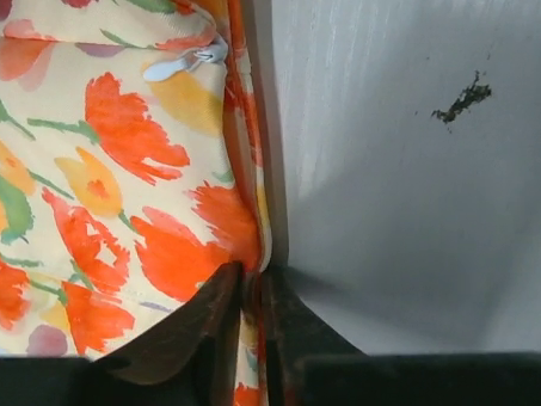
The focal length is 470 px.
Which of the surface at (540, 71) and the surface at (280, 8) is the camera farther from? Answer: surface at (280, 8)
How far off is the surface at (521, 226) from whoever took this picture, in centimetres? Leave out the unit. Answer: 9.9
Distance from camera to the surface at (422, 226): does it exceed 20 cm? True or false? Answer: false
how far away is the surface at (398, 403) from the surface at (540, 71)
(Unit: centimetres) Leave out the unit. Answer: 7.7
